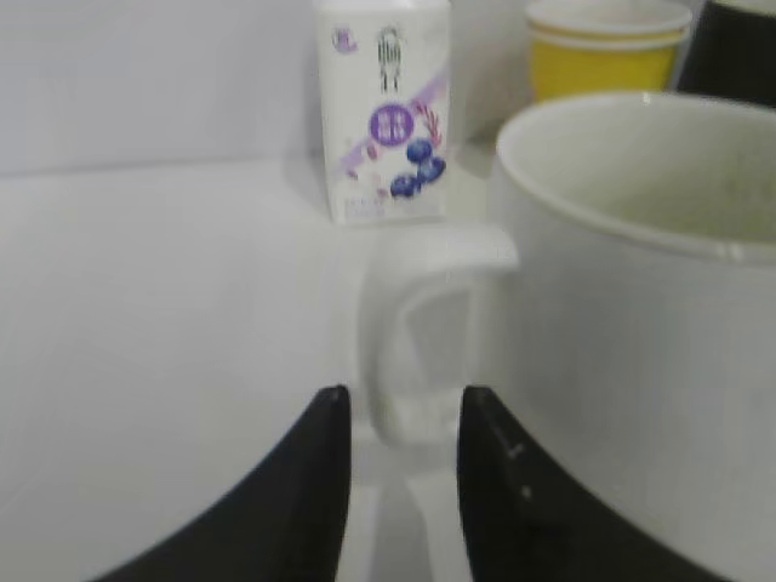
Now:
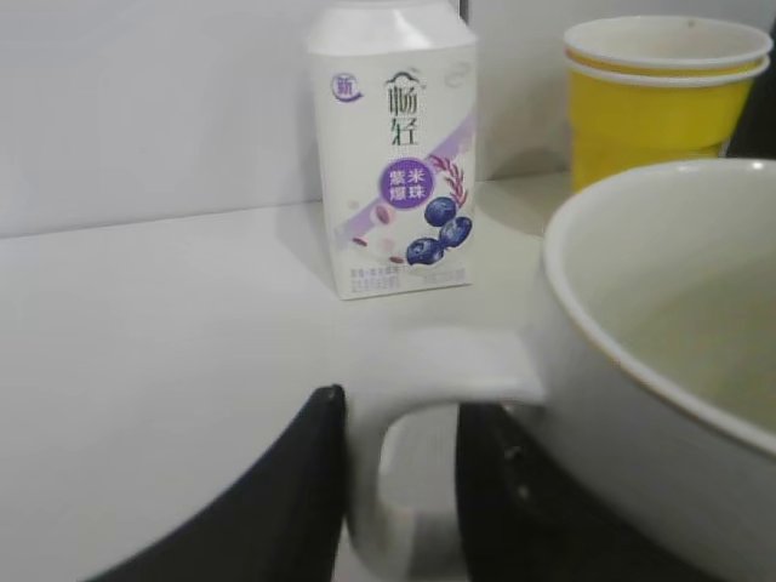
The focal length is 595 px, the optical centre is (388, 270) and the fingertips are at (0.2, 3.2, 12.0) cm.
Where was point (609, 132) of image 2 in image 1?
[559, 89]
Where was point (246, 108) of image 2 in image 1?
[260, 68]
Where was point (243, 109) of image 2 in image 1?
[257, 69]
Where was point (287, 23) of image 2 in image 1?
out of view
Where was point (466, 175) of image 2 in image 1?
[440, 121]
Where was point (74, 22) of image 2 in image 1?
out of view
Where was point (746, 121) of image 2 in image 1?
[671, 84]
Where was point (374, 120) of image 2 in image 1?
[366, 69]
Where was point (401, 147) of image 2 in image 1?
[388, 94]
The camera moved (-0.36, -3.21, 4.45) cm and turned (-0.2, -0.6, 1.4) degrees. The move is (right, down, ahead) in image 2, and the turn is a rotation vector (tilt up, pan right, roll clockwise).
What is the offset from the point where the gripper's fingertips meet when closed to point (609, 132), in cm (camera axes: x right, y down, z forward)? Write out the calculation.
Match in image 1: (559, 89)
Lens distortion: small
With the camera's turn undone = (559, 89) rotated by (0.2, 0.6, -1.4) degrees = (561, 82)
Disparity in y = 82 - 132 = -50 px
Pixels from centre = 82 - 270 = -188 px
Depth = (focal length * move down - pixels from centre * move ahead) / disparity = (595 * (-3.21) - (-188) * 4.45) / (-50) = (-1909.95 - (-836.6)) / (-50) = -1073.35 / (-50) = 21.5 cm
Right of the camera = (x - centre x) * depth / focal length = (609 - 388) * 21.5 / 595 = 8.0 cm
Down from the camera = (y - centre y) * depth / focal length = (132 - 270) * 21.5 / 595 = -5.0 cm
Offset = (right, down, depth) - fingertips = (8.0, -5.0, 21.5) - (0.2, 3.2, 12.0) = (7.8, -8.2, 9.5) cm
Would closing now pinch that exact spot? no
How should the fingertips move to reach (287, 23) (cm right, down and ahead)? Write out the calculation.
Match in image 1: out of view, so can't triangulate
Depth: about 26.3 cm
Right of the camera = (x - centre x) * depth / focal length = (287 - 388) * 26.3 / 595 = -4.5 cm
Down from the camera = (y - centre y) * depth / focal length = (23 - 270) * 26.3 / 595 = -10.9 cm
Offset = (right, down, depth) - fingertips = (-4.5, -10.9, 26.3) - (0.2, 3.2, 12.0) = (-4.7, -14.1, 14.3) cm
Would closing now pinch that exact spot? no
